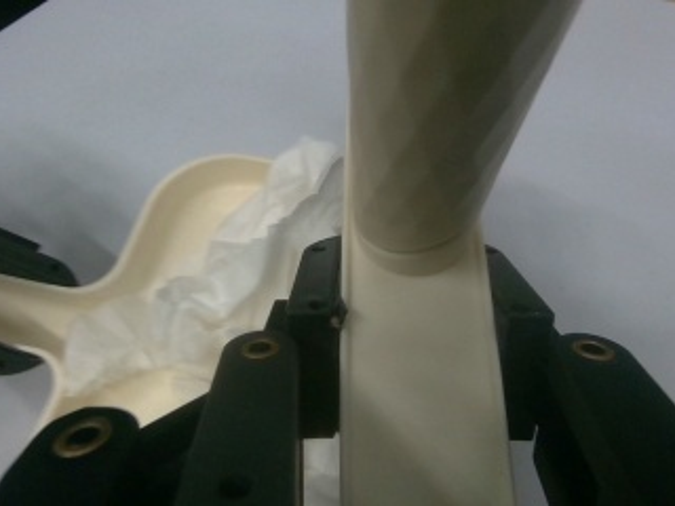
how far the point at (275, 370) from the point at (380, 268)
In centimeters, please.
2.9 centimeters
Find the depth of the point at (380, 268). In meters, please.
0.087 meters
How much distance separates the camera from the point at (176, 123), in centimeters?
27.3 centimeters
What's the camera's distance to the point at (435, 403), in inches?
2.9 inches
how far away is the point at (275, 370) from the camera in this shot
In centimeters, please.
6.8 centimeters
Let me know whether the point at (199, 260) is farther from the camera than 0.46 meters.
No
